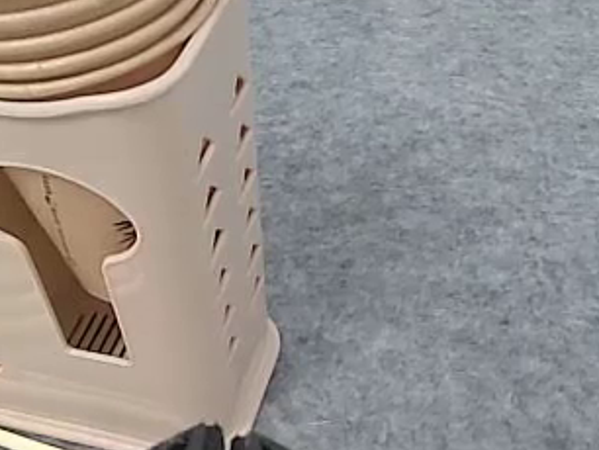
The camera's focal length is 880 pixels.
How far is pixel (x=155, y=261) from where the picture was taken?

About 228 mm

Camera-to-pixel (x=188, y=87) range?

About 200 mm

Pixel (x=271, y=71) or pixel (x=592, y=415): which one is nearer the camera?

Pixel (x=592, y=415)

Compared with pixel (x=147, y=386), is pixel (x=353, y=94) closer to the camera? Reply YES or NO.

NO

